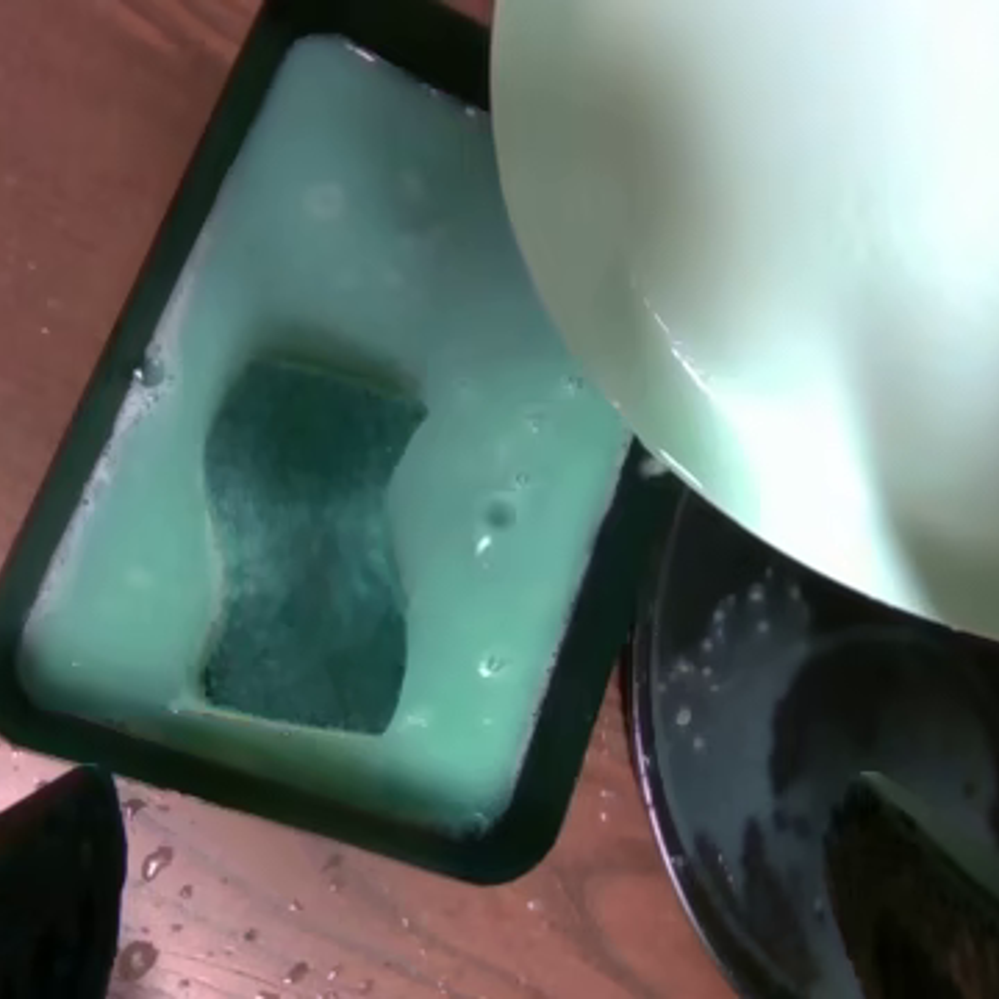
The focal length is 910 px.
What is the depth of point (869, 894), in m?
0.087
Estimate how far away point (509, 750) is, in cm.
32.5
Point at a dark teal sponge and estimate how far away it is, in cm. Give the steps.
Position in the image: (309, 542)
Endpoints: (294, 722), (317, 367)
Size in the image = sqrt((317 - 294)^2 + (722 - 367)^2) = 356 px
Physical size: about 11.9 cm
Distance = focal length * physical size / size in the image = 910 * 11.9 / 356 = 30.4 cm
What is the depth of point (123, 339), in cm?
29.2
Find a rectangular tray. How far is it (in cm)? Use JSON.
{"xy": [278, 792], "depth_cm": 30.0}
